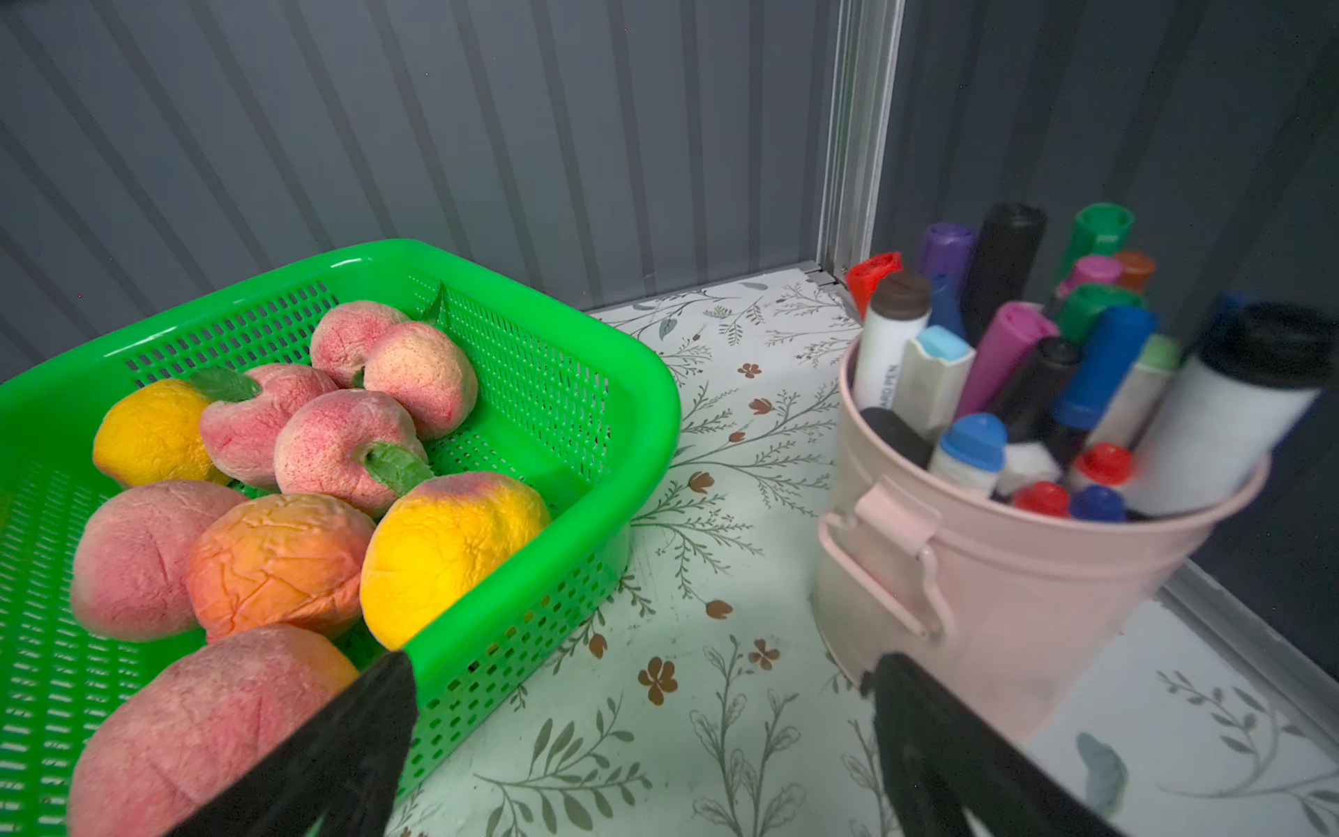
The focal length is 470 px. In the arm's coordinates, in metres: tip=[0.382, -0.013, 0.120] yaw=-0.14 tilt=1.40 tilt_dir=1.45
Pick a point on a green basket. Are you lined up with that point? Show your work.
Green basket: at (580, 406)
Where the gripper would land if lowered vertically: below the image
Offset right in the image ≈ -0.044 m
Offset up in the image ≈ 0.152 m
Image right, in the arm's axes = (cos(yaw), sin(yaw)) = (cos(-0.14), sin(-0.14)) = (0.990, -0.140)
Image up, in the arm's axes = (-sin(yaw), cos(yaw)) = (0.140, 0.990)
Move = offset right * image right + offset up * image up = -0.044 * (0.990, -0.140) + 0.152 * (0.140, 0.990) = (-0.022, 0.157) m
New position = tip + move = (0.382, -0.013) + (-0.022, 0.157) = (0.360, 0.144) m
Length of the move = sqrt((-0.022)^2 + 0.157^2) = 0.159 m
Lined up (within 0.02 m)? 0.159 >= 0.02, so no
